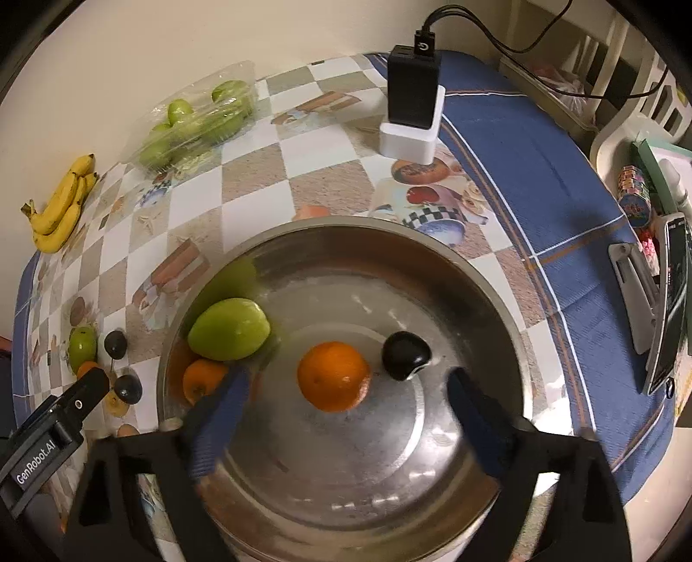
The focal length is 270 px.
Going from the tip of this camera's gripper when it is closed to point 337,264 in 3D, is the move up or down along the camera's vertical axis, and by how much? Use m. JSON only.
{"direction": "up", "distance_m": 0.058}

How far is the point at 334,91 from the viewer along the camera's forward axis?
254mm

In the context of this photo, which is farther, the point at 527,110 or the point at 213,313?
the point at 527,110

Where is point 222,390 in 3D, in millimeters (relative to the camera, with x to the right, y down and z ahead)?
(-45, 34, 86)

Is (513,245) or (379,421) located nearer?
(379,421)

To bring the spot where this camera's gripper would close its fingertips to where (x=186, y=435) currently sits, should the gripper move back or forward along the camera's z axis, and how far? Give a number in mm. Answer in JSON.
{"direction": "back", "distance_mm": 66}

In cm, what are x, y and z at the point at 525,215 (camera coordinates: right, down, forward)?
(15.4, -6.9, 17.9)

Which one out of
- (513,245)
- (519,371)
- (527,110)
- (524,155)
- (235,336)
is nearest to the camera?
(519,371)

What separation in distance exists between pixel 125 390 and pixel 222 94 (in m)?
0.357

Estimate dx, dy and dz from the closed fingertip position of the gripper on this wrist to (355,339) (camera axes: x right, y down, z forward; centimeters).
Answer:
(0.6, -0.9, 3.9)

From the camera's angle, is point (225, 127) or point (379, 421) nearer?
point (379, 421)

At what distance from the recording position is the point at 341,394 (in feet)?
0.423

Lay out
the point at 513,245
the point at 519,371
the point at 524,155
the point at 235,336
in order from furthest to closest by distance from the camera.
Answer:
the point at 524,155, the point at 513,245, the point at 235,336, the point at 519,371

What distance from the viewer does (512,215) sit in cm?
18.1

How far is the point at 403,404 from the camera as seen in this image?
153mm

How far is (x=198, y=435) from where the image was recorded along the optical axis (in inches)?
2.53

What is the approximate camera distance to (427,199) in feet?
0.631

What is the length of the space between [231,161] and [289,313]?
18.5 cm

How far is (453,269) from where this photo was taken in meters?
0.144

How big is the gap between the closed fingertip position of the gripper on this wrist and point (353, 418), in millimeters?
47

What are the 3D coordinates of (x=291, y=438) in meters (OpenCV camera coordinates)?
(-0.035, 0.093, 0.154)

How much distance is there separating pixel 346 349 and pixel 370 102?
0.269 m

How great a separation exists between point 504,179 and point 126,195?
455mm

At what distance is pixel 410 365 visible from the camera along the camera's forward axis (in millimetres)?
140

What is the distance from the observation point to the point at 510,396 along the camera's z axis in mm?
123

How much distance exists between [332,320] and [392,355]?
48mm
